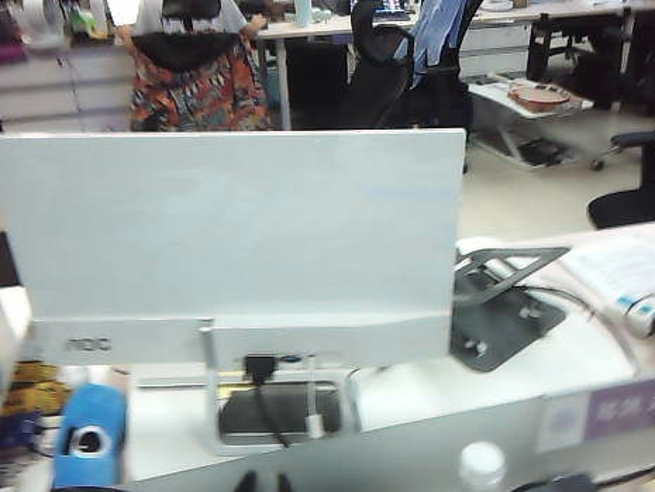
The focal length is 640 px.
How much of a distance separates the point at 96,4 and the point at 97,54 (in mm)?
397

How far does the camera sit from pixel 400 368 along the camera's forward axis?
0.966 metres

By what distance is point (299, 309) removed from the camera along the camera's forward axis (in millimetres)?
808

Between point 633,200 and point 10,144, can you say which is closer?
point 10,144

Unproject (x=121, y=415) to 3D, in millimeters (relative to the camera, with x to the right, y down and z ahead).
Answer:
(-283, 233, 891)

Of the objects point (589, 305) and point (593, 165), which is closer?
point (589, 305)

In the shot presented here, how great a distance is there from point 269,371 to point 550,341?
0.465m

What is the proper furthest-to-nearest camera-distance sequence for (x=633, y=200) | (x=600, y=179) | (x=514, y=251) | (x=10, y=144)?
1. (x=600, y=179)
2. (x=633, y=200)
3. (x=514, y=251)
4. (x=10, y=144)

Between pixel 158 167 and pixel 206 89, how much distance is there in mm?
2330

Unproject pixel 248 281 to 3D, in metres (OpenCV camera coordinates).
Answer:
(-0.097, 0.043, 0.787)

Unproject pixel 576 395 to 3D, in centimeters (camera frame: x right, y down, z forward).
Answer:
(28.3, 16.9, 73.5)

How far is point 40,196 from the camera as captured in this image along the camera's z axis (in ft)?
2.405

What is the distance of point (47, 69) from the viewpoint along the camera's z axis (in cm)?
364.2

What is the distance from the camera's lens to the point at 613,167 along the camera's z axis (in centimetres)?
345.3

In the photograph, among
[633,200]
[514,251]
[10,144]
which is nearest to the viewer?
[10,144]

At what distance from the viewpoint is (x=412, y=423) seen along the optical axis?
70.5 centimetres

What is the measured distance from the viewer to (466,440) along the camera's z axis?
2.417 feet

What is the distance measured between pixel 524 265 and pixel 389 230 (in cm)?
40.7

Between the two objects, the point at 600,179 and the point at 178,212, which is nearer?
the point at 178,212

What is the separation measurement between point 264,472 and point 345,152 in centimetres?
35.5

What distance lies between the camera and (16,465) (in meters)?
0.835

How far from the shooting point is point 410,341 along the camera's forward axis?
2.714 ft

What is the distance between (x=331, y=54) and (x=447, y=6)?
2.839 feet
